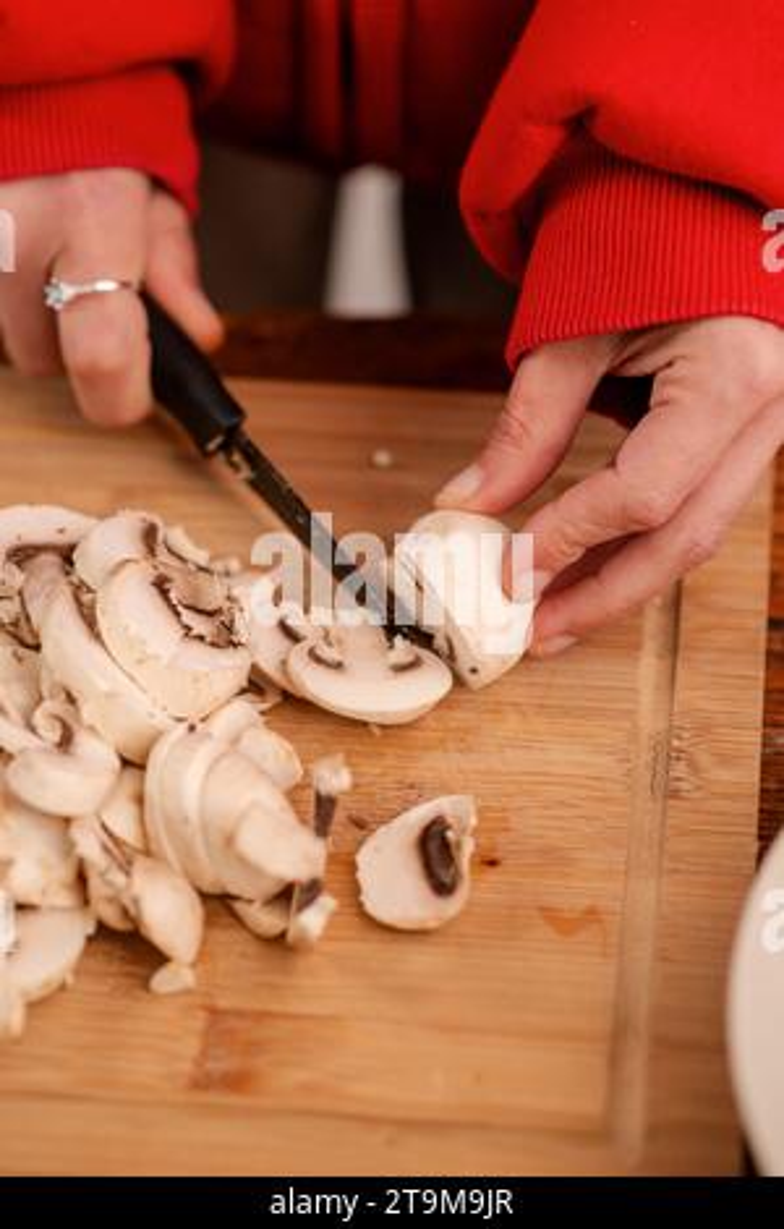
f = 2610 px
Using depth, how far is the spot at (16,210) from the knife located at (249,461) (millimeters)? Roughly is fine.
Answer:
The actual distance between the spot at (16,210) and the knife located at (249,461) is close to 92 millimetres.
depth of the knife located at (249,461)
[millimeters] Roughly is fine.
Answer:
The camera is separated from the knife located at (249,461) by 683 millimetres.
Taking depth into account, what's the distance between the spot at (395,409) and the sliced mushroom located at (90,665) (millimeters)? Roughly is fine.
Answer:
The distance separating the spot at (395,409) and the sliced mushroom located at (90,665) is roughly 161 millimetres.
What is the distance between the camera and the spot at (129,741) (millimeters)? Roughly is fine.
Answer:
The photo places the spot at (129,741) at a depth of 600 millimetres.
